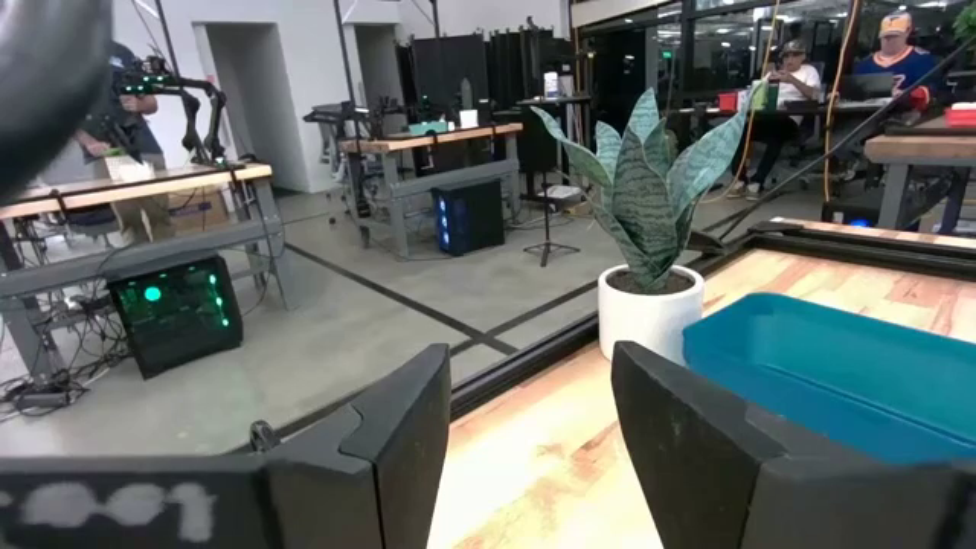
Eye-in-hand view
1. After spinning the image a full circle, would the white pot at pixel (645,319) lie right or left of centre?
Right
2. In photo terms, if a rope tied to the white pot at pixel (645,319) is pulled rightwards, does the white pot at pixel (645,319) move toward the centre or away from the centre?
Away from the centre
